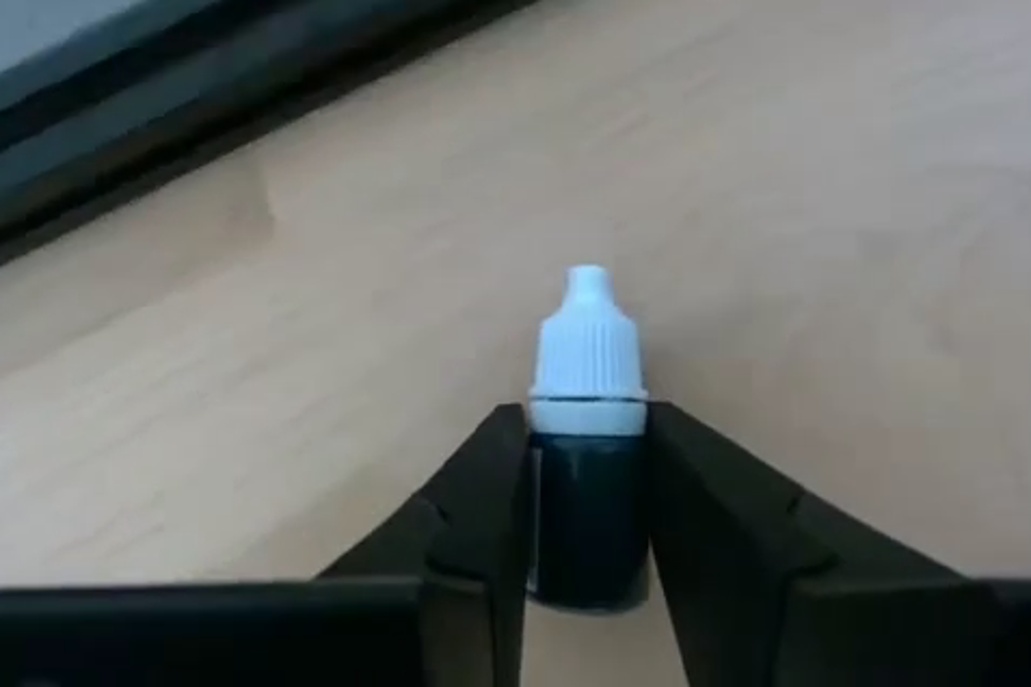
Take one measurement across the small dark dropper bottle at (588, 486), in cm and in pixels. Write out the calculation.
True span ~ 5.0 cm
Endpoints: (587, 608), (591, 266)
Apparent span = sqrt((591 - 587)**2 + (608 - 266)**2) = 342 px
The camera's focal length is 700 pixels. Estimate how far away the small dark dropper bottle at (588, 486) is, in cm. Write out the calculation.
Depth = focal length * true span / apparent span = 700 * 5.0 / 342 = 10.2 cm
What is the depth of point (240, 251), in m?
0.12
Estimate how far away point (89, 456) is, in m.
0.12
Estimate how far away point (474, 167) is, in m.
0.12
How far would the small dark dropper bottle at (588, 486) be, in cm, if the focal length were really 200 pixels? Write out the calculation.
Depth = focal length * true span / apparent span = 200 * 5.0 / 342 = 2.9 cm
